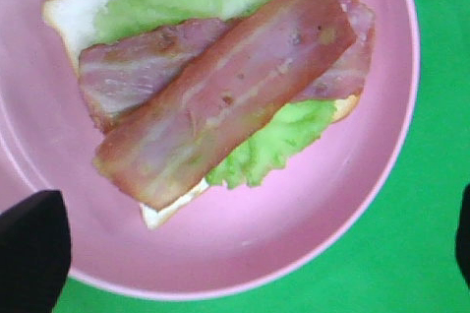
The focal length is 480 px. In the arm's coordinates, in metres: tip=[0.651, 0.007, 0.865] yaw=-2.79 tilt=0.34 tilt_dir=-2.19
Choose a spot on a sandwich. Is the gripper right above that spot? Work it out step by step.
Sandwich: pixel (220, 53)
Where the gripper would land: (197, 129)
Offset right in the image ~ 0.010 m
Offset up in the image ~ 0.033 m
Image right, in the arm's axes = (cos(yaw), sin(yaw)) = (cos(-2.79), sin(-2.79)) = (-0.939, -0.344)
Image up, in the arm's axes = (-sin(yaw), cos(yaw)) = (0.344, -0.939)
Move = offset right * image right + offset up * image up = 0.010 * (-0.939, -0.344) + 0.033 * (0.344, -0.939) = (0.002, -0.034) m
Goal = tip + move = (0.651, 0.007) + (0.002, -0.034) = (0.653, -0.027) m
Distance to move = sqrt(0.002**2 + (-0.034)**2) = 0.034 m
Lined up (within 0.02 m)? 0.034 >= 0.02, so no
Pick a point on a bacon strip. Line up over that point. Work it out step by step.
Bacon strip: pixel (165, 145)
Where the gripper would land: (197, 129)
Offset right in the image ~ -0.013 m
Offset up in the image ~ -0.006 m
Image right, in the arm's axes = (cos(yaw), sin(yaw)) = (cos(-2.79), sin(-2.79)) = (-0.939, -0.344)
Image up, in the arm's axes = (-sin(yaw), cos(yaw)) = (0.344, -0.939)
Move = offset right * image right + offset up * image up = -0.013 * (-0.939, -0.344) + (-0.006) * (0.344, -0.939) = (0.010, 0.010) m
Goal = tip + move = (0.651, 0.007) + (0.010, 0.010) = (0.661, 0.017) m
Distance to move = sqrt(0.010**2 + 0.010**2) = 0.014 m
Lined up before the move (within 0.02 m)? 0.014 < 0.02, so yes
